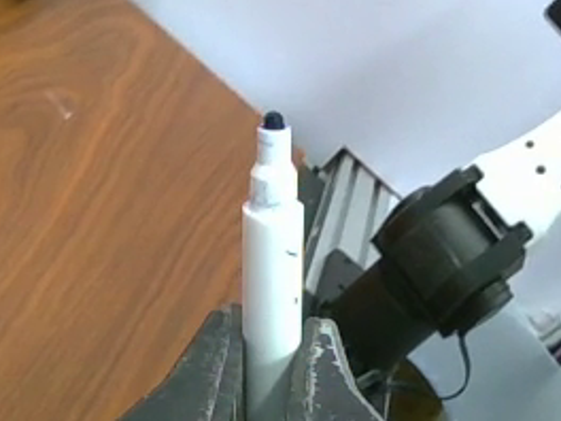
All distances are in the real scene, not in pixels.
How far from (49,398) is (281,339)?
292 mm

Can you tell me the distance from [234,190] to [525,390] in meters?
0.330

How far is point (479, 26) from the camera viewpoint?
0.762m

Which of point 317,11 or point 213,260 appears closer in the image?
point 213,260

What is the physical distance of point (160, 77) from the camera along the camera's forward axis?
68.7 cm

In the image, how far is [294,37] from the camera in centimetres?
80.0

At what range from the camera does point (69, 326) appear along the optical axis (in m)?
0.427

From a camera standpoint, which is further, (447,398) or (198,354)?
(447,398)

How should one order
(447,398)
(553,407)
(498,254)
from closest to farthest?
(498,254) < (447,398) < (553,407)

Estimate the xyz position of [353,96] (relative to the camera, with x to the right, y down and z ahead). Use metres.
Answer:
(0.073, -0.113, 0.818)

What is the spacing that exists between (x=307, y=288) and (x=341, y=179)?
0.206 metres

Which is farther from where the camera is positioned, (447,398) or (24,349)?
(447,398)

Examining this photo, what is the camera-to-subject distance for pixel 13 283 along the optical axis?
1.381ft

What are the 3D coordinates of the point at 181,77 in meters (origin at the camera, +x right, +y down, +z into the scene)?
(-0.084, -0.114, 0.713)

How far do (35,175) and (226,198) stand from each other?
16.9 centimetres

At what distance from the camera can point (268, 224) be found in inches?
4.77

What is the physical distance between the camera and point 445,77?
79.1 centimetres

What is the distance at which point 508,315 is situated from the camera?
840mm

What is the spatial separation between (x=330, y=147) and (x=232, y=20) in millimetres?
160

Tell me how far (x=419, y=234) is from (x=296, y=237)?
395mm

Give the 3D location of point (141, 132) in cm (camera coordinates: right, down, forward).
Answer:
(-10.0, -5.7, 60.6)

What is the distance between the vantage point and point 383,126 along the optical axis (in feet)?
2.716

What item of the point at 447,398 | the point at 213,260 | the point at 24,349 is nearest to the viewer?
the point at 24,349
